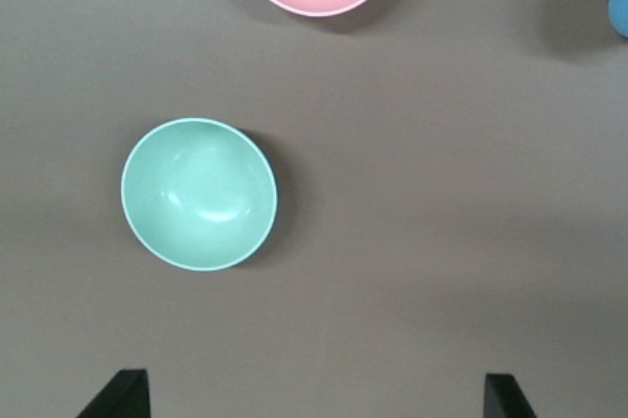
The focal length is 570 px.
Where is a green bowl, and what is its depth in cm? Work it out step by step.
Location: (197, 186)
Opposite edges: (121, 194), (277, 194)
Size in pixels = 277 − 121 = 156 px
Real size ≈ 13.4 cm
Distance from the camera = focal length × real size ÷ size in pixels = 570 × 13.4 ÷ 156 = 49.0 cm
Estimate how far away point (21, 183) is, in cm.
54.6
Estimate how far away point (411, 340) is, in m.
0.567
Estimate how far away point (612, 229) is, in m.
0.539
